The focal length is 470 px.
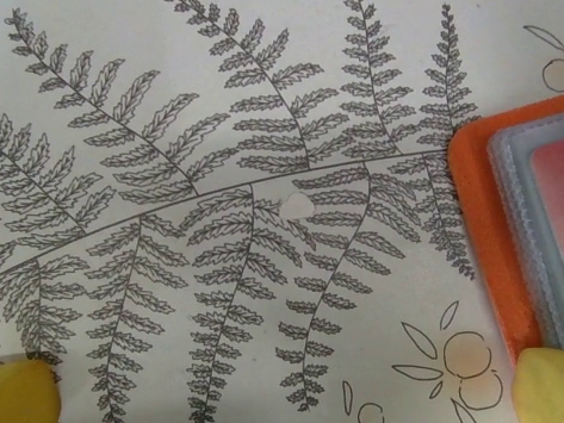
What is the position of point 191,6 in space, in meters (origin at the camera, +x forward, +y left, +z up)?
(0.102, 0.020, 0.046)

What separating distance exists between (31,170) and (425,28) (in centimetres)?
9.2

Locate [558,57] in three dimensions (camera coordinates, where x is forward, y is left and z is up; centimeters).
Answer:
(10.7, -6.4, 3.5)

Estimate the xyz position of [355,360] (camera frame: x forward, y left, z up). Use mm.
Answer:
(99, -16, -32)

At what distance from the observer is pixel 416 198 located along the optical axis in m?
0.10

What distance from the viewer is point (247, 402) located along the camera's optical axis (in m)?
0.10

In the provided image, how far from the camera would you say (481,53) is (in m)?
0.11

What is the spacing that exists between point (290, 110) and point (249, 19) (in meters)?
0.02

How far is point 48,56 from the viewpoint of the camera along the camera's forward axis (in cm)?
9.9

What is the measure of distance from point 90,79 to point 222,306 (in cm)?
5.7

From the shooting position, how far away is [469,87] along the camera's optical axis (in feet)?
0.34

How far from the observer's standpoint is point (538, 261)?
0.10 m

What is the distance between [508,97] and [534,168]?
1.9 cm

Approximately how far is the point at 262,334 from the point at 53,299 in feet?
0.15

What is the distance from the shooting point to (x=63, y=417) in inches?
3.72

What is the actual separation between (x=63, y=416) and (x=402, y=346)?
0.237 feet

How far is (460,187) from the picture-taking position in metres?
0.10

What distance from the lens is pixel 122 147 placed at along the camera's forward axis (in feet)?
0.32
